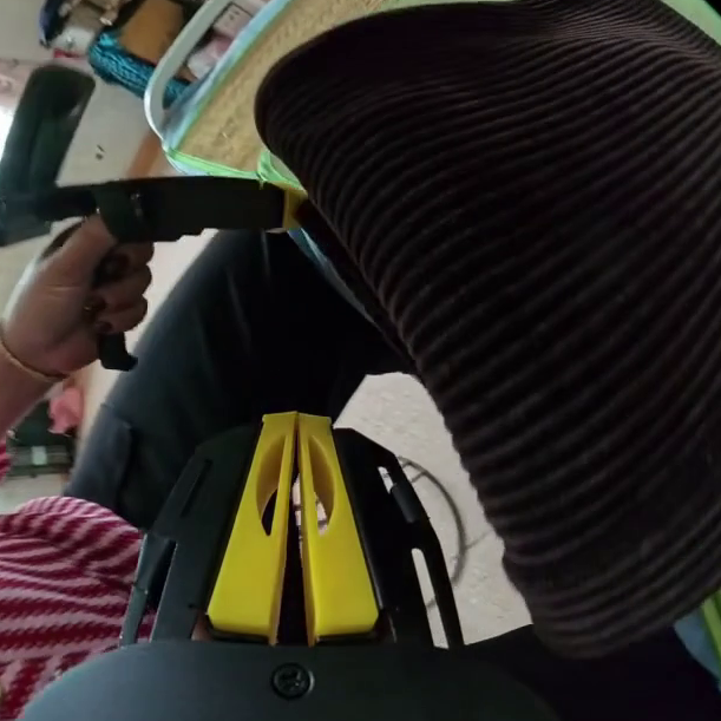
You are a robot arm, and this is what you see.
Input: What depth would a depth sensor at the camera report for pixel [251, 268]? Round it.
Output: approximately 13in
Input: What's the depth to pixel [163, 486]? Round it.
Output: approximately 11in
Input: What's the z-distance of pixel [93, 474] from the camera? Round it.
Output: approximately 11in
